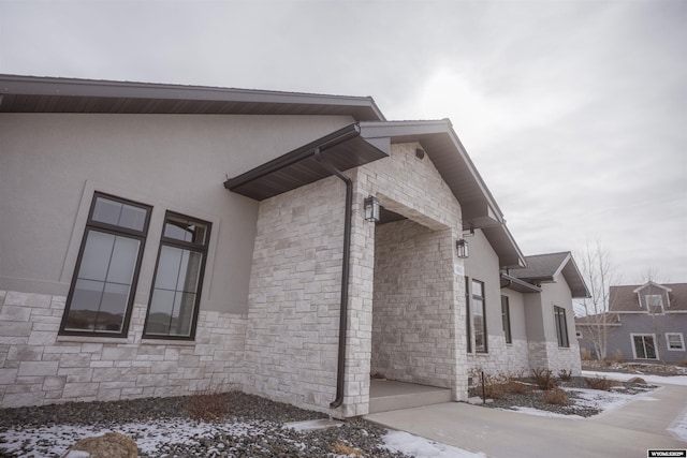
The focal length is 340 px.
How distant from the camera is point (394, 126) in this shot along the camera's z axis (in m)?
5.39

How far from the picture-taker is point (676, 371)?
56.9ft

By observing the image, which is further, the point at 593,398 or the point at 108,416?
the point at 593,398

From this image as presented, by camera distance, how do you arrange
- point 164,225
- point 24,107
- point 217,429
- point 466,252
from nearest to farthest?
point 217,429
point 24,107
point 164,225
point 466,252

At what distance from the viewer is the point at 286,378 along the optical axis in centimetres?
543

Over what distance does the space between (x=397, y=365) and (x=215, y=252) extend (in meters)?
4.74

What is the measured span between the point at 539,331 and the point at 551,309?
5.26ft

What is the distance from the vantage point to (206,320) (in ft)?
19.2

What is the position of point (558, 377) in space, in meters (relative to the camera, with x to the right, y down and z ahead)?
(8.18, 5.63, 12.86)

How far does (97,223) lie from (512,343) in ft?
43.3

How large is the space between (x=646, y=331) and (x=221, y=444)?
30939 millimetres

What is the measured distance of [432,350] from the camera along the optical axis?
7203mm

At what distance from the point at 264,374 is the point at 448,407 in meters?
3.29

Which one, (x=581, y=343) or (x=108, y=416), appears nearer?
(x=108, y=416)

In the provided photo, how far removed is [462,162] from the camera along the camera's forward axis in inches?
282

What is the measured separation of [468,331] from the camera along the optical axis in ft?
31.6

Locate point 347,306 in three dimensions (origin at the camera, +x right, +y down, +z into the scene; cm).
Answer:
(6, 113, 496)

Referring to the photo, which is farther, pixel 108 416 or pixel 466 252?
pixel 466 252

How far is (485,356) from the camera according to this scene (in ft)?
33.8

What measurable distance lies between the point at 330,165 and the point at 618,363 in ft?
84.5

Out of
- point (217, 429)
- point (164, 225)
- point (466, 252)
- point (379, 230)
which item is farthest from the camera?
point (379, 230)

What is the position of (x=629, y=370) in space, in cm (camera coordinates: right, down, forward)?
(1492, 739, 1766)

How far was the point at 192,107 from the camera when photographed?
5.99 metres
